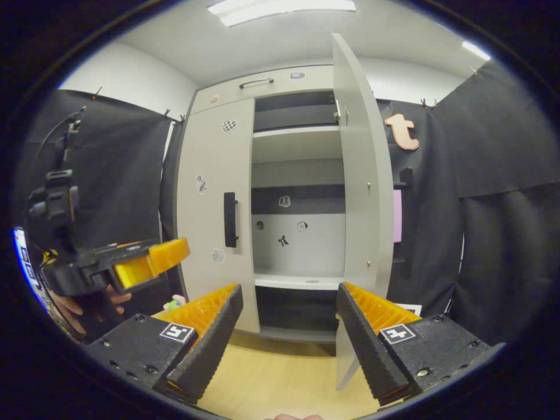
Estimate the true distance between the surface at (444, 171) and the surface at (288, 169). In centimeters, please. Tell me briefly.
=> roughly 90.6 centimetres
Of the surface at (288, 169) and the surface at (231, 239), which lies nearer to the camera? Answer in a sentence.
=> The surface at (231, 239) is nearer.
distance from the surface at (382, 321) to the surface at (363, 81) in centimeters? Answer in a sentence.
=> It comes to 26.5 centimetres.
